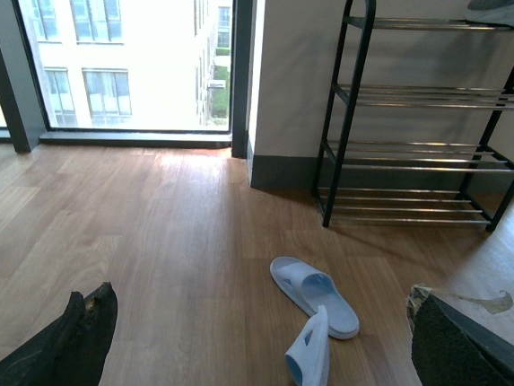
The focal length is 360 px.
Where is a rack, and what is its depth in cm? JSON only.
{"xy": [469, 161], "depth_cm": 106.4}
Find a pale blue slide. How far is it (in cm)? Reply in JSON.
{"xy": [311, 289], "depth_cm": 73.6}
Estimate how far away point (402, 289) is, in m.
0.781
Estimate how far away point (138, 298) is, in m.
0.761
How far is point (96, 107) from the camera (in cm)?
163.0
